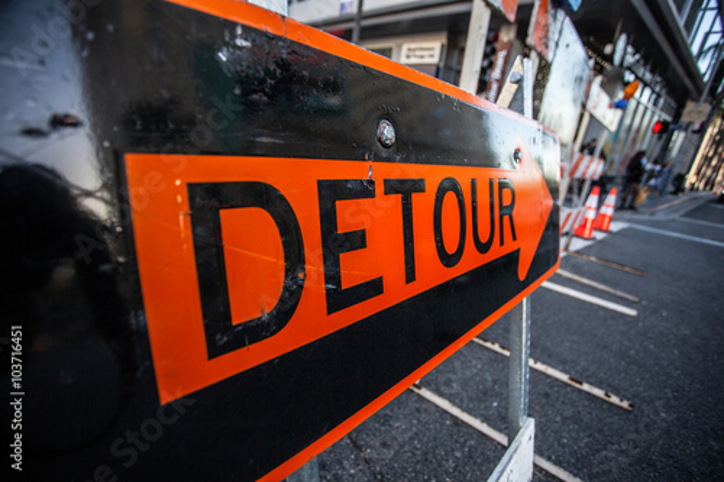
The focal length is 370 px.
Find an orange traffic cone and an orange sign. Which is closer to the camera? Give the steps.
Orange traffic cone: pixel (588, 216), depth ~ 451.2 cm
Orange sign: pixel (306, 248), depth ~ 62.3 cm
Comparison: 62.3 < 451.2
Closer to the camera: orange sign
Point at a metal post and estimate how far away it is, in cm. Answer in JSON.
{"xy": [520, 313], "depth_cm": 114.5}
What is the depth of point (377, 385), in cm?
71.6
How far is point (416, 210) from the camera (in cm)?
76.2
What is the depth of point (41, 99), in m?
0.464
